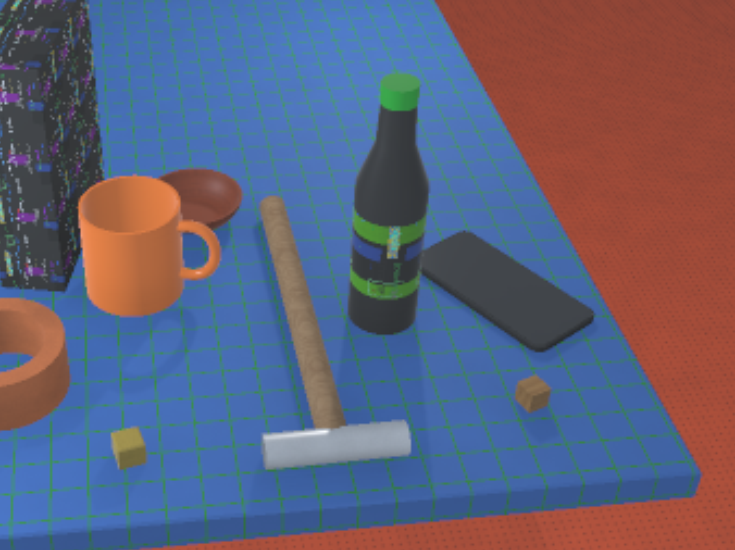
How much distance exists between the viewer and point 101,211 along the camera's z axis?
104.9 cm

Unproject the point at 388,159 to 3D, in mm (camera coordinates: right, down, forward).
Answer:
(16, -90, 939)

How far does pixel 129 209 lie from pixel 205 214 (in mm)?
105

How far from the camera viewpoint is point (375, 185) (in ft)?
3.113

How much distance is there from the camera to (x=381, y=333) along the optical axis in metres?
1.035

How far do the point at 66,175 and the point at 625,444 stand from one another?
515 millimetres

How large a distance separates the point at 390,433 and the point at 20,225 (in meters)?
0.370

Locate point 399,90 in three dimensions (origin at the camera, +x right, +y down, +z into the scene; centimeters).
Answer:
(2.4, -14.0, 90.5)

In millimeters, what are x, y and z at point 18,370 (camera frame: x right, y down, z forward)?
(-271, 75, 903)

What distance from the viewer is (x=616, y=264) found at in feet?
7.246

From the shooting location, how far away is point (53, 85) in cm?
96.0

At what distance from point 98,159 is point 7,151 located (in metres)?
0.190

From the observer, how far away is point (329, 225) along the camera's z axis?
45.52 inches

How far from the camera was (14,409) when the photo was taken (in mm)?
907

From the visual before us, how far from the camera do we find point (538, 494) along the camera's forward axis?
0.918m

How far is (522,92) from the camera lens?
2.681 meters
